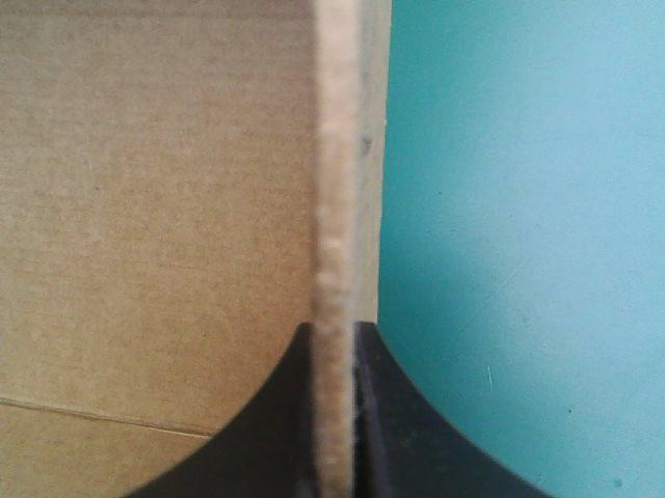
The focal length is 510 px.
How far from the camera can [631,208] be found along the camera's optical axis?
0.293 m

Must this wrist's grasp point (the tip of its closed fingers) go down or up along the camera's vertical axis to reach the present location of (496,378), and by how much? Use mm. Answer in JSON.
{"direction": "down", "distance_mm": 53}

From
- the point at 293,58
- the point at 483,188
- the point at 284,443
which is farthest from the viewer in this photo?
the point at 483,188

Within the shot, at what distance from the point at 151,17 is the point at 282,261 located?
82 mm

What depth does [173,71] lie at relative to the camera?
153 mm

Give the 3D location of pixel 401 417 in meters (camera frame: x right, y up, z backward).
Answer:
(0.011, -0.030, -0.080)

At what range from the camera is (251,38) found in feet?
0.487

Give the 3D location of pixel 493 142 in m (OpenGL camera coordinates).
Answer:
(0.103, 0.053, -0.330)

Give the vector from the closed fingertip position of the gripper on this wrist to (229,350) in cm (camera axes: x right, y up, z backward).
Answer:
(-3.5, -1.0, -4.9)

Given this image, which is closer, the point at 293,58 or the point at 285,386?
the point at 285,386

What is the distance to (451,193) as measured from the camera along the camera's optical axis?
0.328m

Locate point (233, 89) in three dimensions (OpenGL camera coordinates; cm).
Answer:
(-2.9, 4.0, -15.2)

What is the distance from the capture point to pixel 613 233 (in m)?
0.292

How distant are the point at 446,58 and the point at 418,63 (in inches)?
0.77

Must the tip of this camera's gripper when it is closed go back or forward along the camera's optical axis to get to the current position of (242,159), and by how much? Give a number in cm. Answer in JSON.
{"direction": "forward", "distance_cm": 3.5}

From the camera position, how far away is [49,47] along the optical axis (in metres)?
0.155

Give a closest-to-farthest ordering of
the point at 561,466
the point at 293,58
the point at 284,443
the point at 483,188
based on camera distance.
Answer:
the point at 284,443 → the point at 293,58 → the point at 561,466 → the point at 483,188

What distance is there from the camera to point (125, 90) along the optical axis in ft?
0.511

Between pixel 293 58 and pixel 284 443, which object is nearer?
pixel 284 443

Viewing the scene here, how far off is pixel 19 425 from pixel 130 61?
132 millimetres

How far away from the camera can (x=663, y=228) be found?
0.934 ft

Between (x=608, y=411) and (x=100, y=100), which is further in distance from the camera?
(x=608, y=411)

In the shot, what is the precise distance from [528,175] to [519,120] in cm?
3.9

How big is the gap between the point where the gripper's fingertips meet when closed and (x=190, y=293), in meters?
0.067

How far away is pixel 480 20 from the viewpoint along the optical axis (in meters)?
0.361

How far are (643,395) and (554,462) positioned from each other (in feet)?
0.186

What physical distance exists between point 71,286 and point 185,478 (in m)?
0.129
